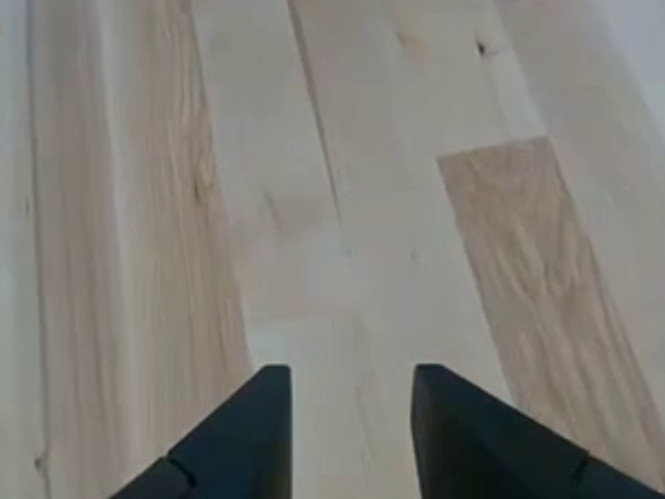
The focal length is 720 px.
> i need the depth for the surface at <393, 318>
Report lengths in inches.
10.4
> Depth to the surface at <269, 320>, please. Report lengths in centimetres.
26.4
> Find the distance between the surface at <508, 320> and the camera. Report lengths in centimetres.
26.1
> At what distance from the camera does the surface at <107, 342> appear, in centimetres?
26.2
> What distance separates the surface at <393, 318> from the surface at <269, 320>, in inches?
1.8
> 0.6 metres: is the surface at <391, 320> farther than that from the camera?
no
